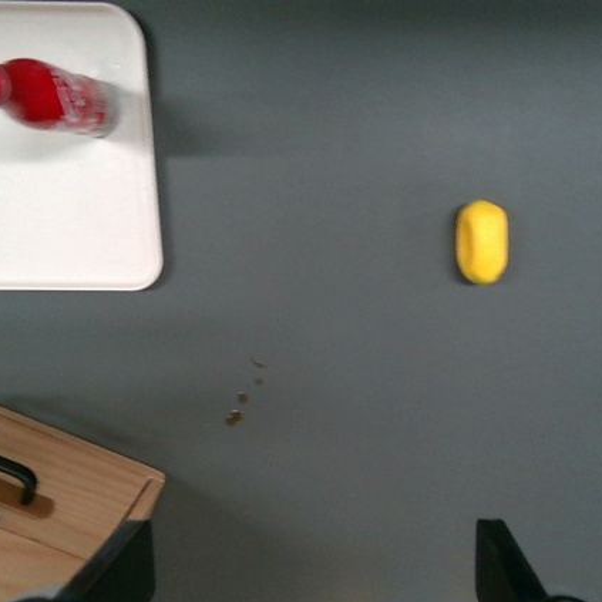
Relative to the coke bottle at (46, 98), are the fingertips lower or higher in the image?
lower
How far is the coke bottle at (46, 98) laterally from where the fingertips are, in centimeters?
left 21.5
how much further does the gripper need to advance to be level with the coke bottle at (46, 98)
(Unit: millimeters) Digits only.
281
